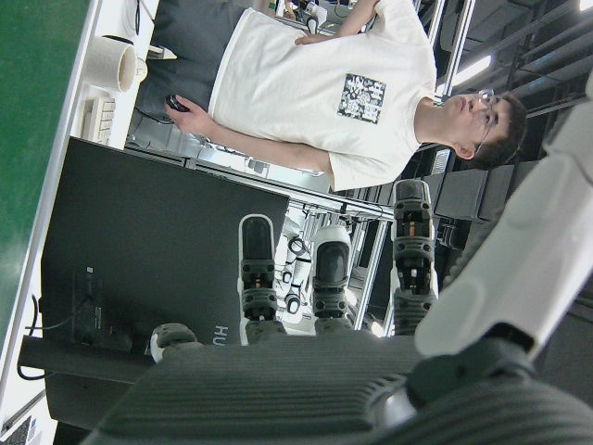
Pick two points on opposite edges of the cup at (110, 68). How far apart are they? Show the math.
Actual size ≈ 8.3 cm
Opposite edges: (106, 87), (117, 40)
Size in the image = √((117 - 106)² + (87 - 40)²) = 48 px
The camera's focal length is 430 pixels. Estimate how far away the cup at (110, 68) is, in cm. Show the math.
Distance from the camera = focal length × actual size / size in the image = 430 × 8.3 / 48 = 74.4 cm
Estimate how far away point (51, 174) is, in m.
0.212
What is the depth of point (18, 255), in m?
0.200
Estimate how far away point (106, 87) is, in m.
0.749
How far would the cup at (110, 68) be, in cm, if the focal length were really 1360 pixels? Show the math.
Distance from the camera = focal length × actual size / size in the image = 1360 × 8.3 / 48 = 235.2 cm
